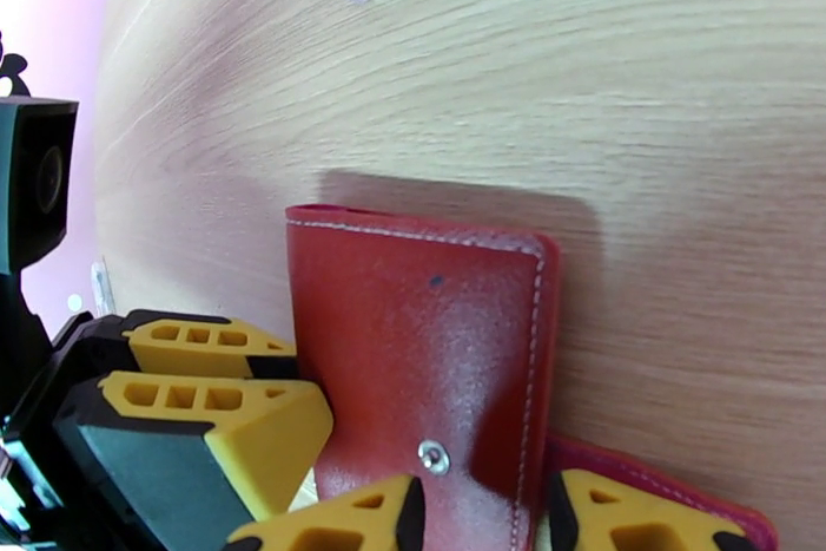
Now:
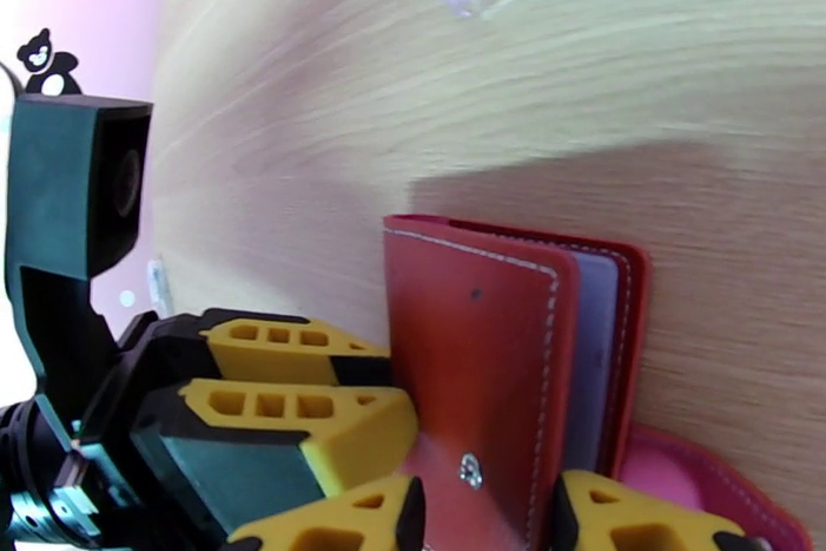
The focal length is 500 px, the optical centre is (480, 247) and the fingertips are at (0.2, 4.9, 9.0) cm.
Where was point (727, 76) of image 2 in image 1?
[620, 43]
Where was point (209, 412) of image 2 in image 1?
[122, 403]
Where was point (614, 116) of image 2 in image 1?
[500, 93]
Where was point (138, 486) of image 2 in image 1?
[58, 484]
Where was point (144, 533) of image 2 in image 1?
[71, 529]
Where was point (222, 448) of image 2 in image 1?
[133, 438]
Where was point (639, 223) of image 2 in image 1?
[526, 207]
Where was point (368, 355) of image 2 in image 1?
[285, 355]
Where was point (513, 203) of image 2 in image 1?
[401, 191]
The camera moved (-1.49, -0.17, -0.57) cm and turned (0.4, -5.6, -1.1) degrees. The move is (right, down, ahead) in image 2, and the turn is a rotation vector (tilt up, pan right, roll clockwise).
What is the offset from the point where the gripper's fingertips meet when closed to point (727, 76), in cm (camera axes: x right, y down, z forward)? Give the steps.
Same point in image 1: (620, 43)
Lens distortion: too large to triangulate
Depth by eye ~ 8.3 cm
Right of the camera ~ 4.8 cm
Down from the camera ~ -3.3 cm
From the fingertips = (right, down, depth) - fingertips = (4.8, -3.3, 8.3) - (0.2, 4.9, 9.0) = (4.6, -8.2, -0.7) cm
Would closing now pinch that exact spot? no
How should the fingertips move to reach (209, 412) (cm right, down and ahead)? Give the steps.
Same point in image 1: (122, 403)
Lens distortion: too large to triangulate
Depth by eye ~ 10.2 cm
Right of the camera ~ -6.6 cm
Down from the camera ~ 4.0 cm
From the fingertips = (right, down, depth) - fingertips = (-6.6, 4.0, 10.2) - (0.2, 4.9, 9.0) = (-6.8, -0.9, 1.2) cm
Would closing now pinch that exact spot? no
